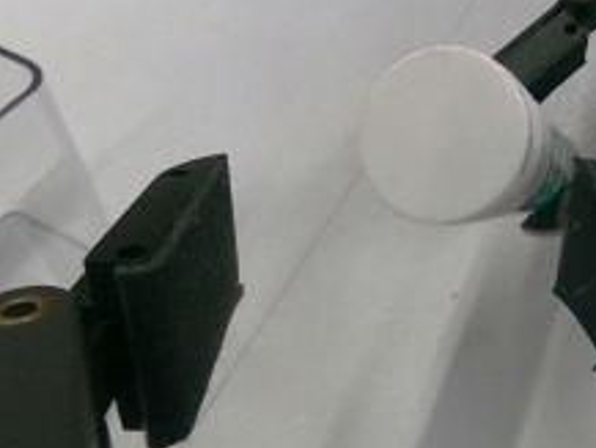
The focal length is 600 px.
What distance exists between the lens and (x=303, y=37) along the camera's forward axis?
27.8 cm

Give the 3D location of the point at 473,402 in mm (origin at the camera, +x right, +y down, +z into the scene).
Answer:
(54, 55, 177)

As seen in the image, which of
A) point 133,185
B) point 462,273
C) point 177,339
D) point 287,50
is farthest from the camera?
point 287,50

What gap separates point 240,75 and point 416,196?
0.183 m

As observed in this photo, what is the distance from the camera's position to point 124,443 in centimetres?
17.4

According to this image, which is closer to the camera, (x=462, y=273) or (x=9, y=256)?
(x=9, y=256)

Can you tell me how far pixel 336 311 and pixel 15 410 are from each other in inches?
5.51

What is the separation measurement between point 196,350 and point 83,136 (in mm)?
171

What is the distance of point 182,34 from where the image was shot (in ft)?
0.913

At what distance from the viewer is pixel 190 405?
92mm

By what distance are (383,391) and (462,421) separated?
26 millimetres

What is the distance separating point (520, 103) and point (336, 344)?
0.118 m

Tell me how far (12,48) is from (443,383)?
227 millimetres

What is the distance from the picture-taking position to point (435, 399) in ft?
0.583

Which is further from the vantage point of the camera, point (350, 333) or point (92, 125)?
point (92, 125)

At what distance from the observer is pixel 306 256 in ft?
0.685

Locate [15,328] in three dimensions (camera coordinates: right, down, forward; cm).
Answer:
(-3.5, 1.3, 7.7)

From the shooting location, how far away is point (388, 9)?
0.290 meters

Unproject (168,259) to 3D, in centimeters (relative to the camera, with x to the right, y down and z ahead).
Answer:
(-1.7, 0.5, 8.4)

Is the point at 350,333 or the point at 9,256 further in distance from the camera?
the point at 350,333

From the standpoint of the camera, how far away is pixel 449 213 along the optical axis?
9.3 centimetres

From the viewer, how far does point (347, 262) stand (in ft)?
0.681

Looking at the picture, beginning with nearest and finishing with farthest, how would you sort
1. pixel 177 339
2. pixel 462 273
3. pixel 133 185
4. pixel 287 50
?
pixel 177 339 < pixel 462 273 < pixel 133 185 < pixel 287 50
